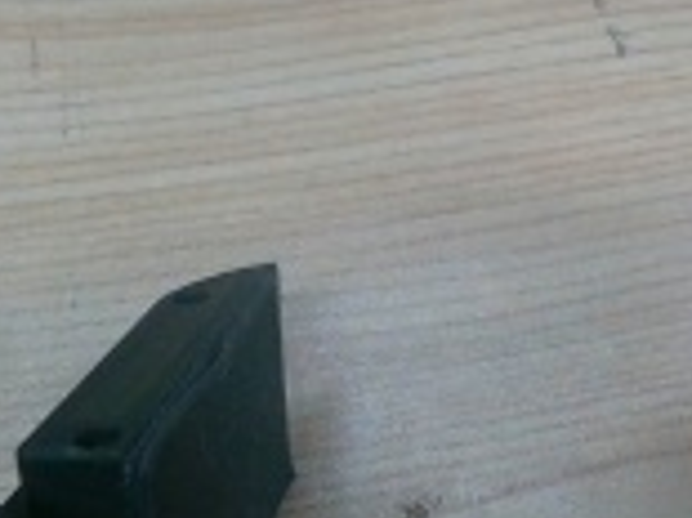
For point 515,390 and point 198,64, whose distance to the camera is larger? -> point 198,64
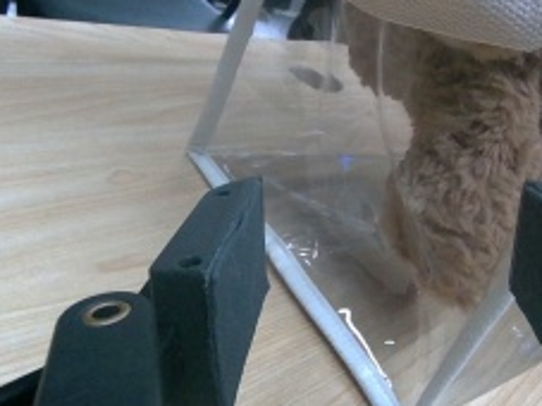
For point 452,80 and point 5,46, whose distance to the camera is larger? -> point 5,46
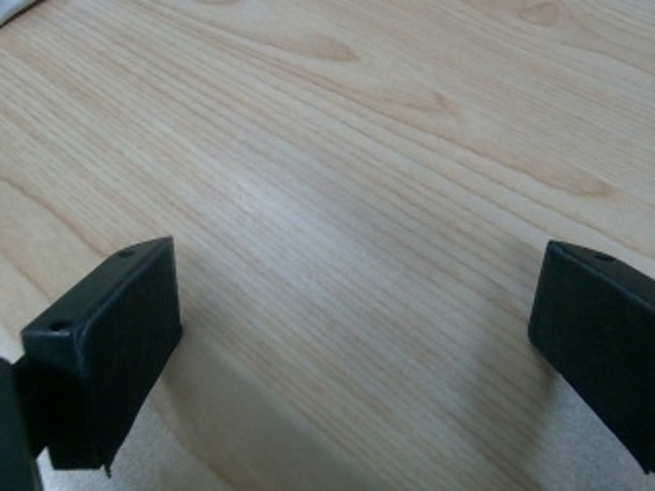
For point 35,103 and point 367,328, whose distance to the camera is larger? -> point 35,103
